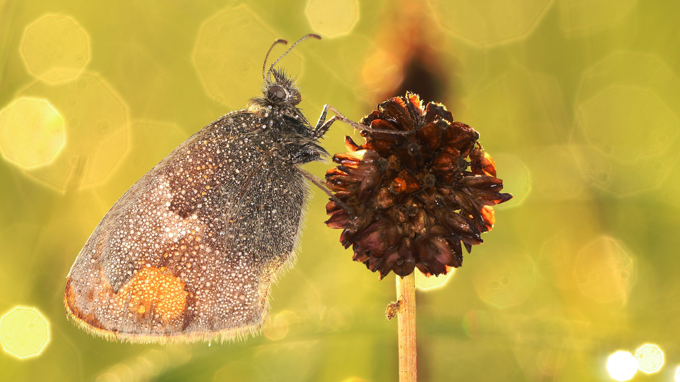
- the brown flower head near (413, 190) measured width: 1.2 cm
